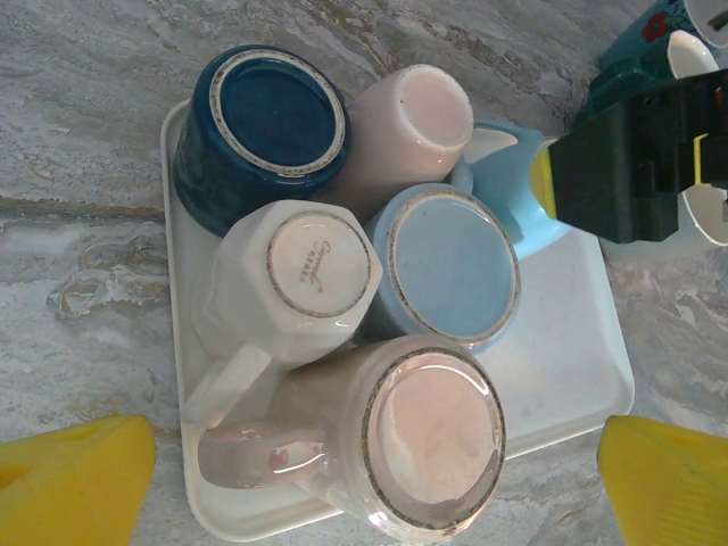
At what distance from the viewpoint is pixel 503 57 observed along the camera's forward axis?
456mm

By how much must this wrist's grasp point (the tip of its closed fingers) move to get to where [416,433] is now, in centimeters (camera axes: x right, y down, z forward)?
(1.8, 3.1, 9.0)

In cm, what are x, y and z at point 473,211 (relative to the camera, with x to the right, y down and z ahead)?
(6.3, -3.8, 26.8)

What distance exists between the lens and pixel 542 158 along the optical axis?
0.716 feet

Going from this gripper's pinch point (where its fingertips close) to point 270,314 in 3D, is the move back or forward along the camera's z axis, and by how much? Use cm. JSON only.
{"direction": "forward", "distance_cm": 8.4}

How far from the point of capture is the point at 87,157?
26.1 cm

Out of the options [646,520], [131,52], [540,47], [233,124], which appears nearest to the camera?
[646,520]

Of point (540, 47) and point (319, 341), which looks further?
point (540, 47)

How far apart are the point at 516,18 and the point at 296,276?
0.451 meters

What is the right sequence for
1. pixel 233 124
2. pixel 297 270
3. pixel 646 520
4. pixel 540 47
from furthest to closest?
1. pixel 540 47
2. pixel 233 124
3. pixel 297 270
4. pixel 646 520

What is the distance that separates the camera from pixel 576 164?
0.203 meters

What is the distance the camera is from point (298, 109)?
231 millimetres

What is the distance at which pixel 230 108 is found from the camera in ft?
0.703

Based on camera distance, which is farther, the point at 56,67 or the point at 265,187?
the point at 56,67

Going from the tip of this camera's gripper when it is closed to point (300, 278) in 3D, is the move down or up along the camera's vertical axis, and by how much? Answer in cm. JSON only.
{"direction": "up", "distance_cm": 3.3}

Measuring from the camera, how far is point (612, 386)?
0.405 meters

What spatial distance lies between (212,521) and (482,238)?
220 mm

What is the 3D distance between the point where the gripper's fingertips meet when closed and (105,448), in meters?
0.050

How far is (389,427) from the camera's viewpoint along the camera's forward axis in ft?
0.584

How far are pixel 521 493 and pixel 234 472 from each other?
0.252 metres

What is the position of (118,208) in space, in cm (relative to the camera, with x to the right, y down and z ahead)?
(-14.9, -3.8, 26.3)

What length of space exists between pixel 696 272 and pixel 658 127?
1.446 ft

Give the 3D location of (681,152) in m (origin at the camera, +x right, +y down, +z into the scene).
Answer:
(0.125, -0.048, 0.176)

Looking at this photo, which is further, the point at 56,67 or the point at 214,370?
the point at 56,67

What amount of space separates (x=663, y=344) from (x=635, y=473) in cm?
45.9

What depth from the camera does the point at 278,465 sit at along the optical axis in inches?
6.94

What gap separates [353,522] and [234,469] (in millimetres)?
136
